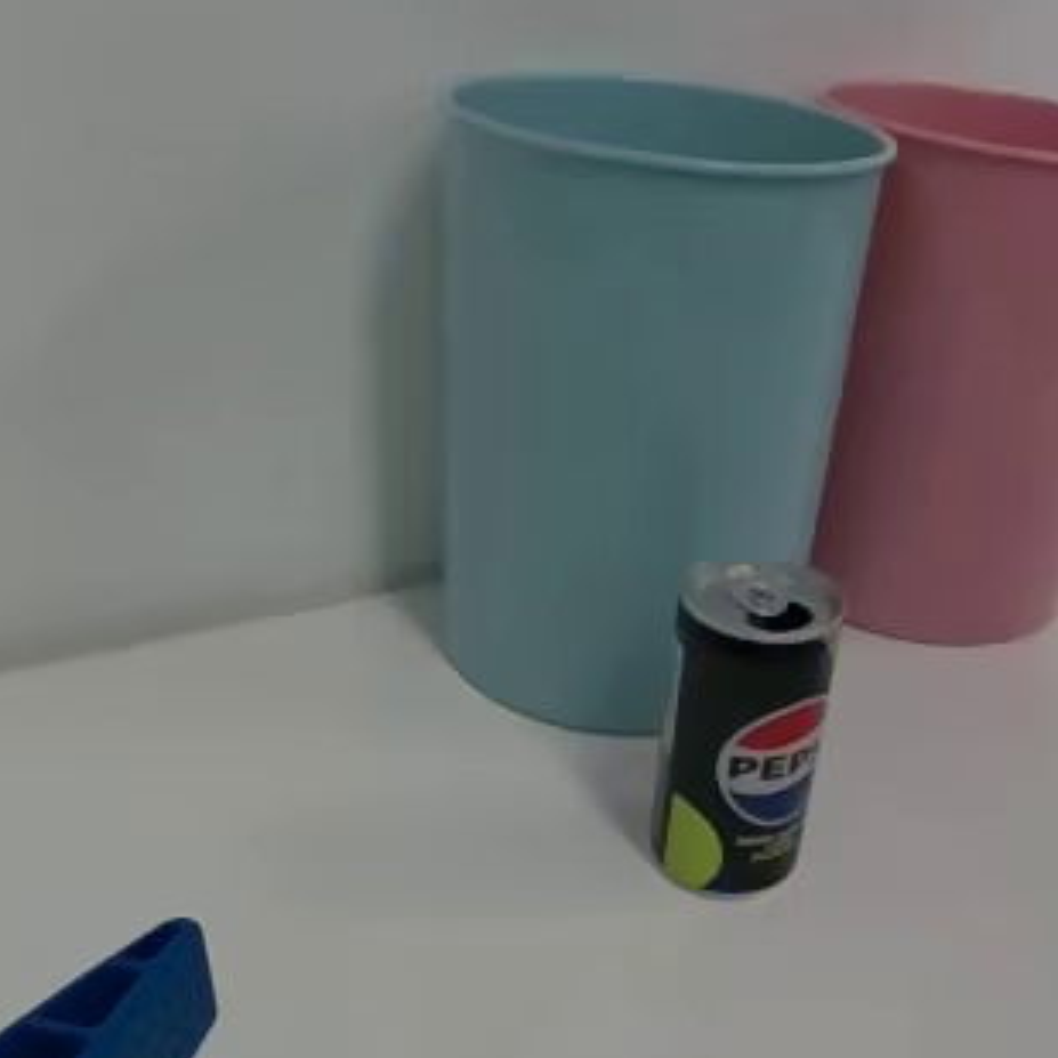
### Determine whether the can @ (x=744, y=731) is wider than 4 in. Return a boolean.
False

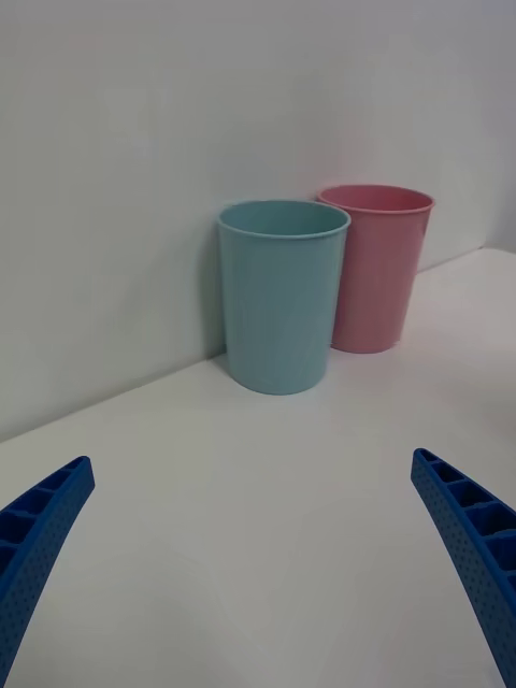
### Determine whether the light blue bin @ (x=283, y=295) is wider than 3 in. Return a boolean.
True

